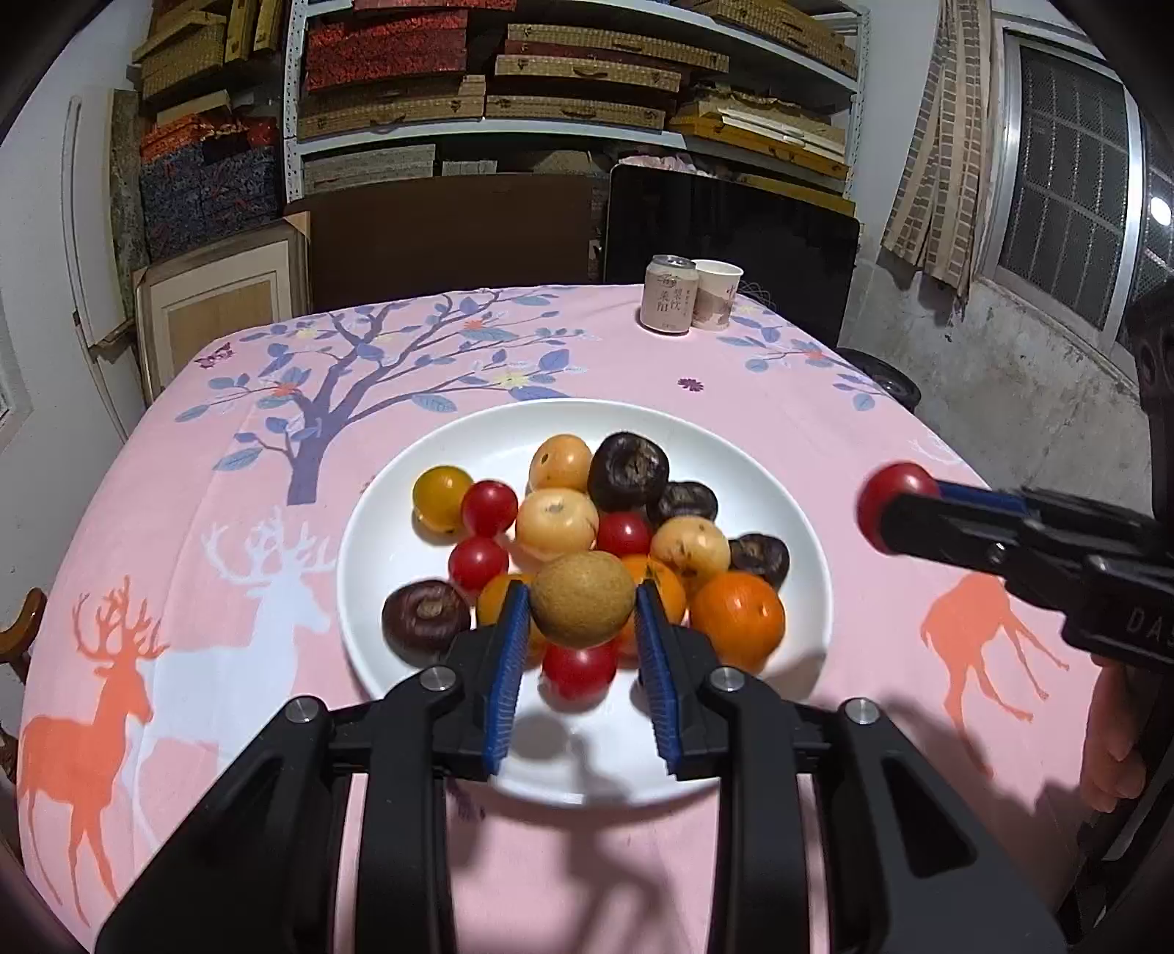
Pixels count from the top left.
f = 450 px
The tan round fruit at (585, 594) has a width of 1.1 inches.
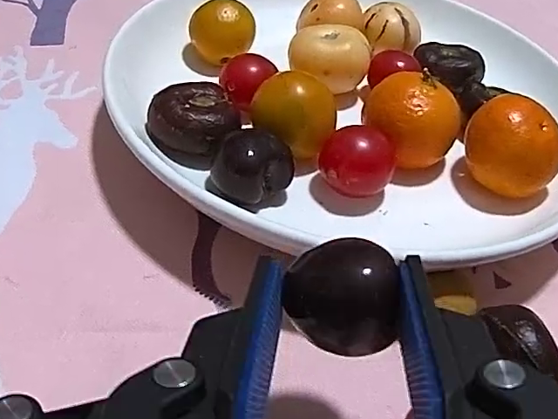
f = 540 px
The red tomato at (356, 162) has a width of 1.2 inches.
